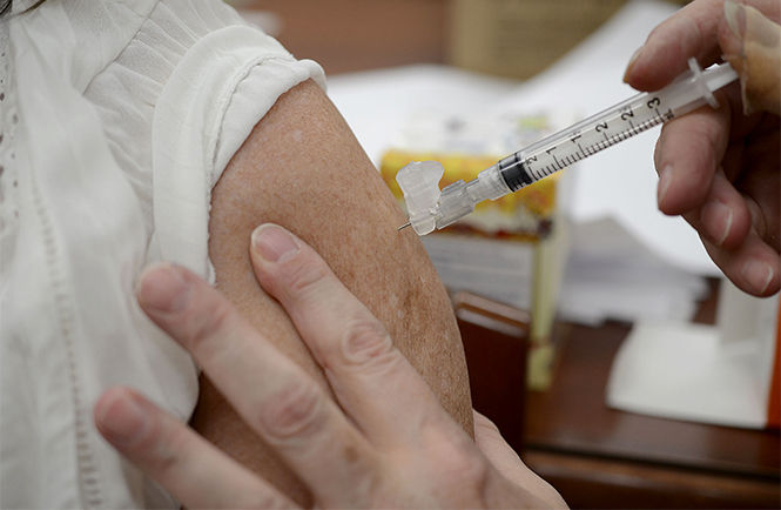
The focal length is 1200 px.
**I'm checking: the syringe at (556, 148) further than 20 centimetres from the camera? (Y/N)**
Y.

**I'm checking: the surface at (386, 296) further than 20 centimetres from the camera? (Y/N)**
Y.

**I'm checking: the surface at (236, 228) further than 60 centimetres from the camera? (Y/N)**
N.

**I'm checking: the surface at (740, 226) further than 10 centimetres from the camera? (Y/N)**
Y.

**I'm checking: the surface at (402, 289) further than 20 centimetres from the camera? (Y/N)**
Y.

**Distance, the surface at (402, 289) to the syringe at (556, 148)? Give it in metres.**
0.071 metres.

